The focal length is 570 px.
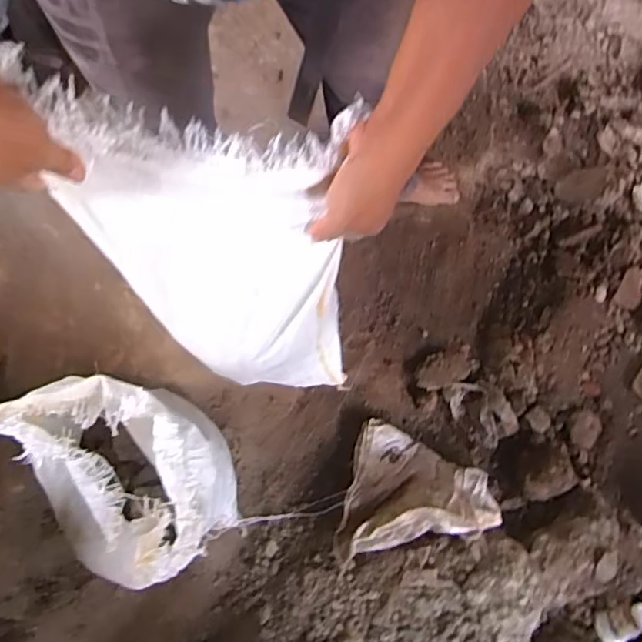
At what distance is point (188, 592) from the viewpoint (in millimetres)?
1023

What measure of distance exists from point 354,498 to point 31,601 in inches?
23.91

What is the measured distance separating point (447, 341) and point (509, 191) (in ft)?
1.162

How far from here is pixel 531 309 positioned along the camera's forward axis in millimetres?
1166

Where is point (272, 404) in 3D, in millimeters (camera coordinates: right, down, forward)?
(-96, 167, 1133)

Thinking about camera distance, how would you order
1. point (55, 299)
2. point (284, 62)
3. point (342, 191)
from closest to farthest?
1. point (342, 191)
2. point (55, 299)
3. point (284, 62)

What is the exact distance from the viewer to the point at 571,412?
3.661 ft

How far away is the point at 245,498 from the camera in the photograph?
1070 millimetres

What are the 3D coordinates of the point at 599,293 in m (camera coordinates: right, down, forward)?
(0.567, -0.055, 1.162)

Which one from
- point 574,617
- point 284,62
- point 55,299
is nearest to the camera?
point 574,617

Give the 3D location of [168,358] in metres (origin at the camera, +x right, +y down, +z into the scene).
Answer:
(-0.305, 0.075, 1.143)

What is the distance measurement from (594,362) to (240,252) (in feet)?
2.872

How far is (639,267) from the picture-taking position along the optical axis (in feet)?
3.916

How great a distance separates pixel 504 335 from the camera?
1.159 m

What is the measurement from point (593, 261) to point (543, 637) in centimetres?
71.6

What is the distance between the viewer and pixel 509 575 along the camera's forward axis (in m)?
0.964

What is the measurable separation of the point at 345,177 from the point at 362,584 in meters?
0.778

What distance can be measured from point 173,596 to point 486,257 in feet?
2.972

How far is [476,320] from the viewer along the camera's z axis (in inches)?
46.70

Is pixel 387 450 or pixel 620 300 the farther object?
pixel 620 300

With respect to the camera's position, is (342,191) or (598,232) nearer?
(342,191)

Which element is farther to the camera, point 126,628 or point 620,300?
point 620,300

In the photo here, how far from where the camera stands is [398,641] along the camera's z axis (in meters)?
0.962
